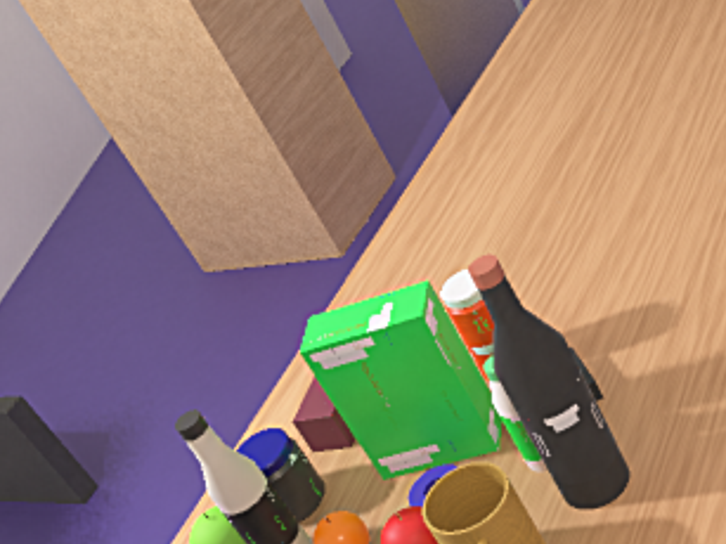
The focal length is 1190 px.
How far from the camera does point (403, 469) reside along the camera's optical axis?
1389 mm

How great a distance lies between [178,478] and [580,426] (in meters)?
1.89

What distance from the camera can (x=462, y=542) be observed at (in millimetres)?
1120

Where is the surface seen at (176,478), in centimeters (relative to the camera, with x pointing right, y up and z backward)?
(-45.0, -50.0, -290.0)

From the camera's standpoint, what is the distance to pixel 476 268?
1.09 metres

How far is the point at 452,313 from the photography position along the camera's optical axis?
1392mm

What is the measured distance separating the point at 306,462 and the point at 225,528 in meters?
0.12

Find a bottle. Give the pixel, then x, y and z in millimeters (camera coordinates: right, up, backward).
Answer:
(549, 396), at (179, -119, -1129)

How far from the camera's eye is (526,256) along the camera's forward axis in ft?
5.38

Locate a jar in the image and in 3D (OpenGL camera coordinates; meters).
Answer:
(287,469), at (-0.087, -0.228, -1.380)

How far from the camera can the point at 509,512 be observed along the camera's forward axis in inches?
44.29

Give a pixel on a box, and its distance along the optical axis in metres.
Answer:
(403, 381), 1.308 metres

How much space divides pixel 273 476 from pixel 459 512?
10.41 inches

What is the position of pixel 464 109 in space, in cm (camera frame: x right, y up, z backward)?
(18.0, 28.5, -210.4)

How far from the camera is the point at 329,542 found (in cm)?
128.4

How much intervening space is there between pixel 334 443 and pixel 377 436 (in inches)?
5.43

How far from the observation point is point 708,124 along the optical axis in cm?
169.2
